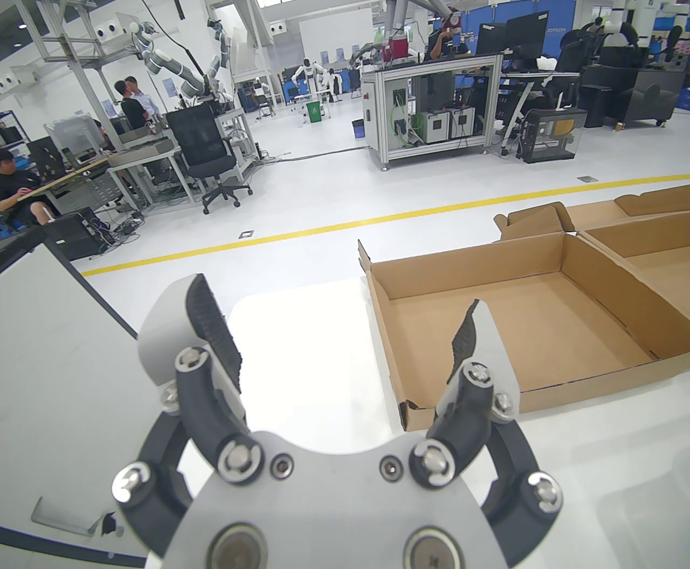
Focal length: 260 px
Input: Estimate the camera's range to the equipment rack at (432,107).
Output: 2926 mm.
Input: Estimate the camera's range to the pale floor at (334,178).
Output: 2996 mm.
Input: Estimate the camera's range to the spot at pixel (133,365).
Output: 536 mm.
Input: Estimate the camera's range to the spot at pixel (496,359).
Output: 87 mm.
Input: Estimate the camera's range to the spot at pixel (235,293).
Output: 1743 mm.
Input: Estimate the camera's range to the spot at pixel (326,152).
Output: 3806 mm.
